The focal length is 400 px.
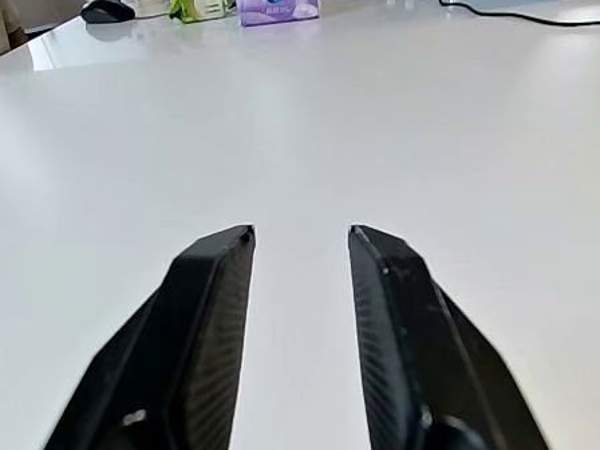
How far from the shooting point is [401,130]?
292 millimetres

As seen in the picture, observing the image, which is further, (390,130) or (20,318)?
(390,130)

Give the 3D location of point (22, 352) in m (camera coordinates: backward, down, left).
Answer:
(-0.184, 0.056, 0.122)

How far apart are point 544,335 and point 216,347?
14.1cm

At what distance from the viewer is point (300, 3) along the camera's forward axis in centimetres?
58.8

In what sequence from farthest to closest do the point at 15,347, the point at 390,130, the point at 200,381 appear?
1. the point at 390,130
2. the point at 15,347
3. the point at 200,381

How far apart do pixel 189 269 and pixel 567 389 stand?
137mm

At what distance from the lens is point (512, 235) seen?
0.198 meters

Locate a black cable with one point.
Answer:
(522, 16)

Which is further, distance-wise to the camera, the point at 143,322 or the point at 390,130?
the point at 390,130

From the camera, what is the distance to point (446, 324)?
6.2 centimetres

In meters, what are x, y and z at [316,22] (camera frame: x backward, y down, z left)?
(-0.555, -0.280, -0.023)

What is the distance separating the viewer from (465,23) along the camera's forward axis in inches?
17.99

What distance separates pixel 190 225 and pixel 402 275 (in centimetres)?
19.0

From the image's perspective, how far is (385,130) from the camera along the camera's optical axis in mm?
295

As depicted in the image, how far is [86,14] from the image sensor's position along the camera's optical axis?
0.784 m

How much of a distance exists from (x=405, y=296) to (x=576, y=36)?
1.478ft

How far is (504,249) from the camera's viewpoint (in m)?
0.192
